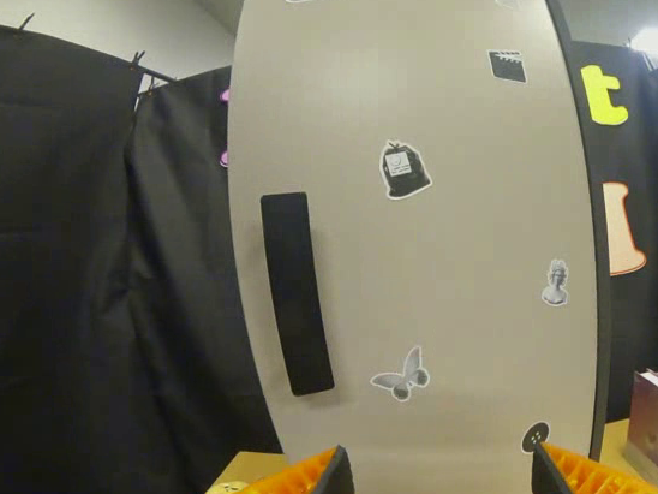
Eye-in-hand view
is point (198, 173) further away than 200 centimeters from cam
No
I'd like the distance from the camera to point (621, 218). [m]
Its depth is about 0.849 meters.
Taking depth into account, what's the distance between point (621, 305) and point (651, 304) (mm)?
About 104 millimeters, straight-line.
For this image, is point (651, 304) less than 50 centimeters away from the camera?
No
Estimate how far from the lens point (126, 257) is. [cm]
Roughly 101.3 centimeters from the viewpoint.
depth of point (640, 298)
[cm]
The camera is 80.8 centimeters from point (640, 298).
